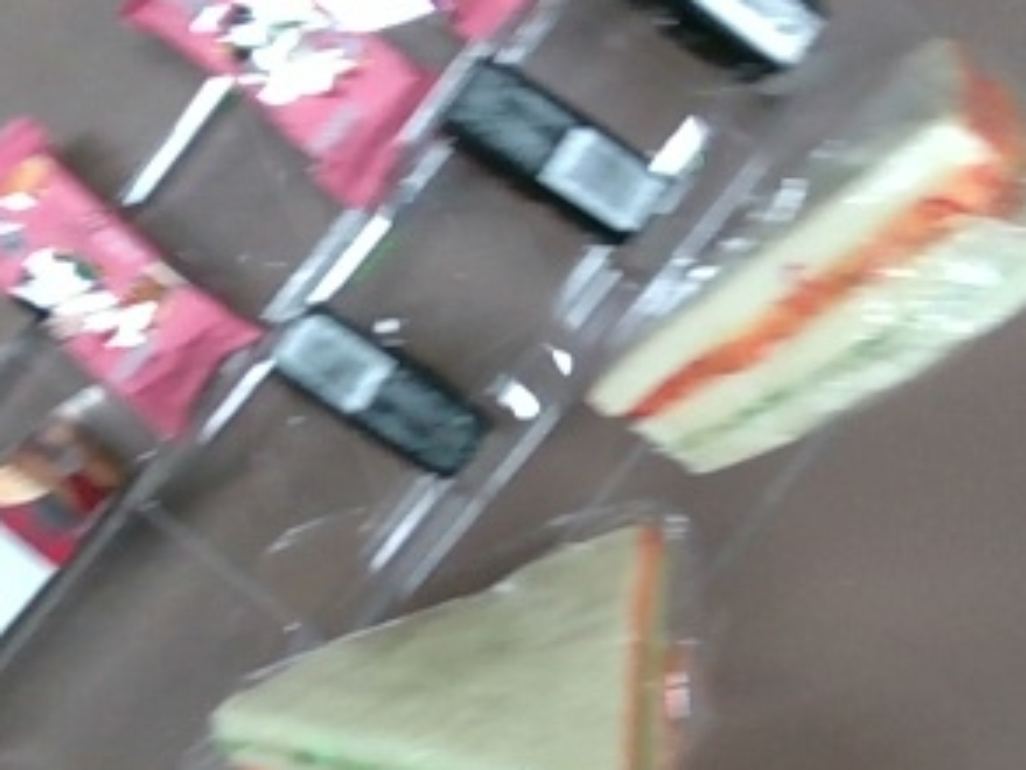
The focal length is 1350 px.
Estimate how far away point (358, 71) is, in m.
0.498
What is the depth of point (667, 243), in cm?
56.6
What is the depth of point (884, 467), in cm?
58.1
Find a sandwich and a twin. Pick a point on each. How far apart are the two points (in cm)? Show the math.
Sandwich: at (488, 729), depth ≈ 36.5 cm
Twin: at (856, 264), depth ≈ 34.4 cm
Gap in the image plane ≈ 15.5 cm
Depth gap = 36.5 - 34.4 = 2.1 cm
Distance = √(gap in the image plane² + depth gap²) = √(15.5² + 2.1²) = 15.6 cm
